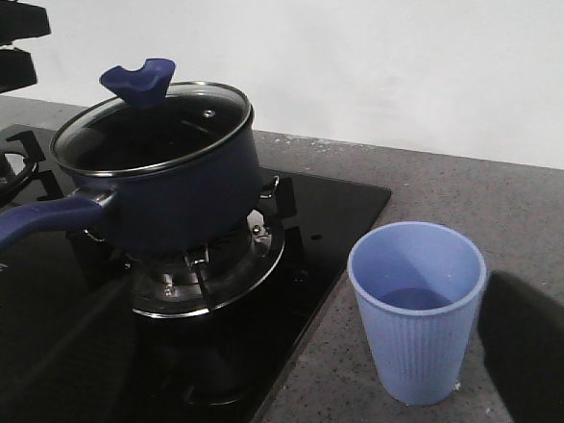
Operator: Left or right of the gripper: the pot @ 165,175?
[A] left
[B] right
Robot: A
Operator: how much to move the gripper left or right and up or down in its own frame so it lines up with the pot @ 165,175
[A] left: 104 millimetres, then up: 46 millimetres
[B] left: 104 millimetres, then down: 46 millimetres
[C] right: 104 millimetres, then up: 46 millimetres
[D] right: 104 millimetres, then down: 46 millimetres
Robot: B
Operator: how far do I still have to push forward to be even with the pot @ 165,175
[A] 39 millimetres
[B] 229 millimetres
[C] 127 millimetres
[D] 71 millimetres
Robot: B
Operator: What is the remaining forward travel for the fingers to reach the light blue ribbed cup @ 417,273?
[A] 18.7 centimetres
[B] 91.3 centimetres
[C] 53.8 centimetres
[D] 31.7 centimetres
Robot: A
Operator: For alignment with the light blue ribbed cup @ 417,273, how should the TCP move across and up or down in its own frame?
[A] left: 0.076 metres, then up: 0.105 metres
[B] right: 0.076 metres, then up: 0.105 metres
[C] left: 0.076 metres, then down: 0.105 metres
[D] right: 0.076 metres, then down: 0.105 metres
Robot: D
